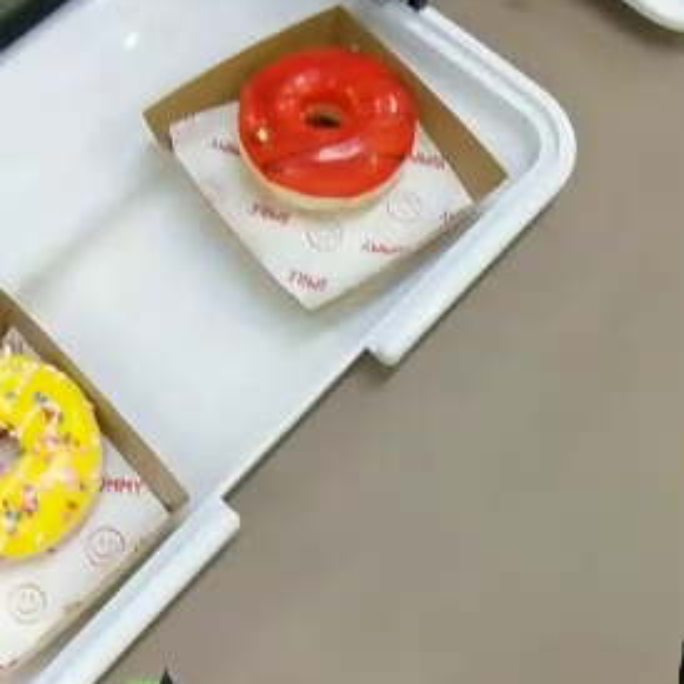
<question>In this photo, which way must the red glazed donut seen at column 325, row 116 travel vertically to reach the yellow donut seen at column 13, row 515: up or down?</question>
<answer>down</answer>
<question>Compared to the red glazed donut seen at column 325, row 116, does the yellow donut seen at column 13, row 515 lie to the left or the right in this wrist-camera image?</question>
<answer>left</answer>
<question>I'm curious, is the red glazed donut seen at column 325, row 116 narrower than 20 cm? (yes/no)</question>
<answer>yes</answer>
